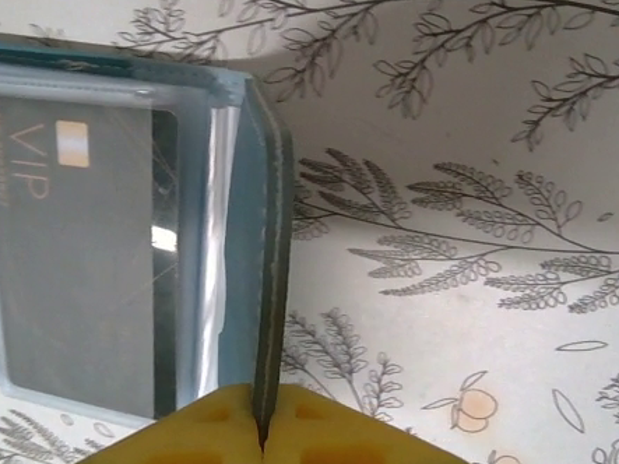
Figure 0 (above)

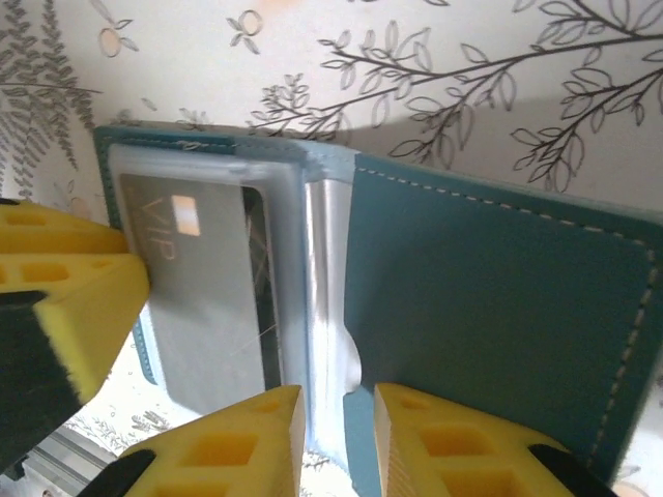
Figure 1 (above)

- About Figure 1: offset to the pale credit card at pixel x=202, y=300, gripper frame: Left 3.9 cm; up 0.8 cm; forward 3.1 cm
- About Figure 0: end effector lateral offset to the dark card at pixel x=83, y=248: Left 4.5 cm
